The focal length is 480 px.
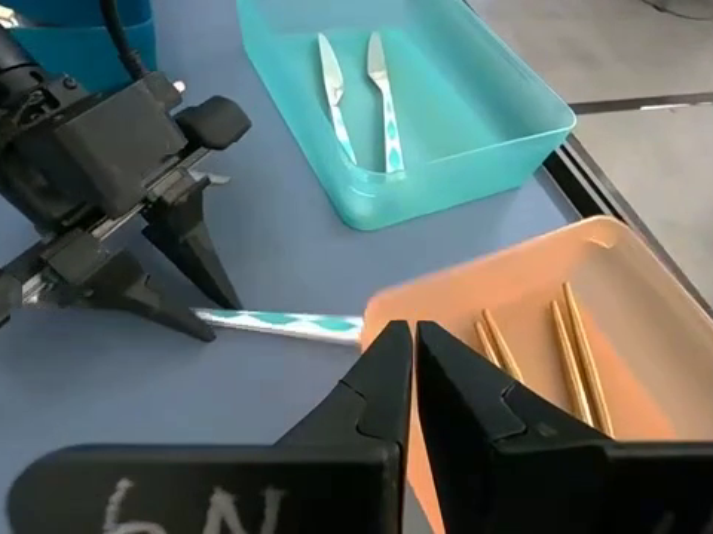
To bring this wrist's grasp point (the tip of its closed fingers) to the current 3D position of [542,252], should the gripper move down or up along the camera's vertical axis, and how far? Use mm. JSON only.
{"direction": "up", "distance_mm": 27}

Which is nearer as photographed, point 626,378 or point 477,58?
point 626,378

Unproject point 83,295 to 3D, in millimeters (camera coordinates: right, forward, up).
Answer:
(-132, 240, -14)

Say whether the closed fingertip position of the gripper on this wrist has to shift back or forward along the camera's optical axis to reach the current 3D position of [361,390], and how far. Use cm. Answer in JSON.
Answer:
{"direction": "back", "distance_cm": 3.6}

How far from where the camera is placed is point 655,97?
6.843ft

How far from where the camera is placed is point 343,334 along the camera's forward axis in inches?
11.62

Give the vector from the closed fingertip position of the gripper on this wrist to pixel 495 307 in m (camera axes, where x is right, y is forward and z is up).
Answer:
(0.076, 0.207, -0.008)

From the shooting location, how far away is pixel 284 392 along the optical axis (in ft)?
0.90

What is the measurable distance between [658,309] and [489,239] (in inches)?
4.81

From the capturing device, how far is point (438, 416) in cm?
8.6

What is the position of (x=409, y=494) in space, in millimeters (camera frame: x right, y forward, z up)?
(28, 251, -118)

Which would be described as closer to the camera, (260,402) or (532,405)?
(532,405)

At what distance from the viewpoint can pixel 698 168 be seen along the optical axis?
1.83 m

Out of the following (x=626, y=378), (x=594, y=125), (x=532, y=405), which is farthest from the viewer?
(x=594, y=125)

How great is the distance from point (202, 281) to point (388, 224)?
0.13 meters

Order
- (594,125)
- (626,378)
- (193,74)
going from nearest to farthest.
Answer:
(626,378), (193,74), (594,125)

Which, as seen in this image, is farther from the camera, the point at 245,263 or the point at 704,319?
the point at 245,263

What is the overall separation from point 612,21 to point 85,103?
2.91 meters

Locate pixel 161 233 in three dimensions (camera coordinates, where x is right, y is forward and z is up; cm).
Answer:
(-11.1, 28.1, 1.9)

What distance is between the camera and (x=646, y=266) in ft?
0.91

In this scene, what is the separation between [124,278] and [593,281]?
0.28 m

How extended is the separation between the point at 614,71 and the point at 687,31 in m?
0.77

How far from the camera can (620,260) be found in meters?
0.29

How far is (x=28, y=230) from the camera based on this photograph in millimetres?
305

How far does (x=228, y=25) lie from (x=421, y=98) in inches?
7.73

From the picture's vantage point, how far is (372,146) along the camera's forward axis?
39.4cm

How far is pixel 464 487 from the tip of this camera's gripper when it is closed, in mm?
38
